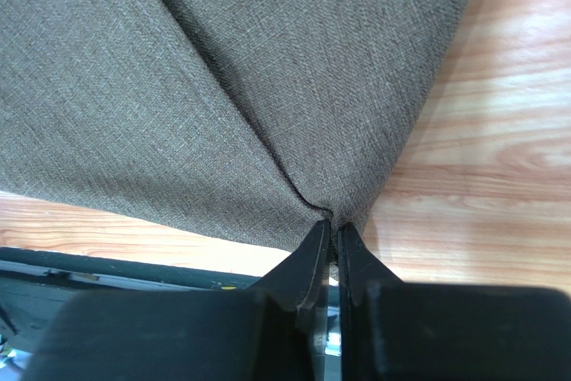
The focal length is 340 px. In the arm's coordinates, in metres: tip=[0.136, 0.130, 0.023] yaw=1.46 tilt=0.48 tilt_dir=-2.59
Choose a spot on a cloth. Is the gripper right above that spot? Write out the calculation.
Cloth: at (209, 118)
Where the gripper would land: (334, 223)
Gap right in the image ≈ -0.053 m
Gap up in the image ≈ 0.044 m
Image right, in the arm's axes = (cos(yaw), sin(yaw)) = (cos(1.46), sin(1.46)) = (0.111, 0.994)
Image up, in the arm's axes = (-sin(yaw), cos(yaw)) = (-0.994, 0.111)
Move = gap right × image right + gap up × image up = -0.053 × (0.111, 0.994) + 0.044 × (-0.994, 0.111) = (-0.050, -0.048) m
Target = tip + move = (0.136, 0.130) + (-0.050, -0.048) = (0.086, 0.082) m
Distance to move = √((-0.050)² + (-0.048)²) = 0.069 m
Lined up (within 0.02 m)? 0.069 ≥ 0.02, so no
